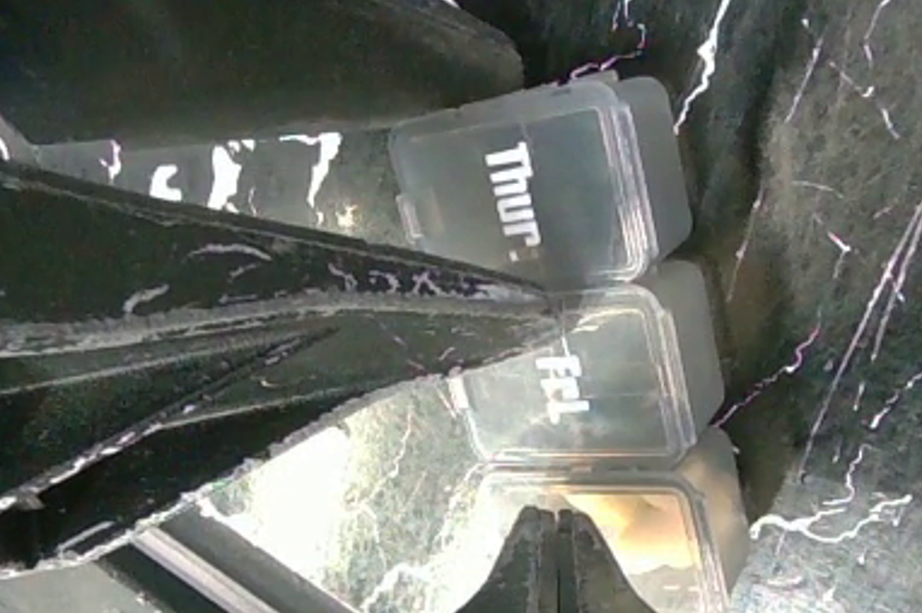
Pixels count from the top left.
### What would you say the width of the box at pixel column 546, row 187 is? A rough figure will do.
approx. 1 inch

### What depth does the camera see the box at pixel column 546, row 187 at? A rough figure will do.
approx. 5 inches

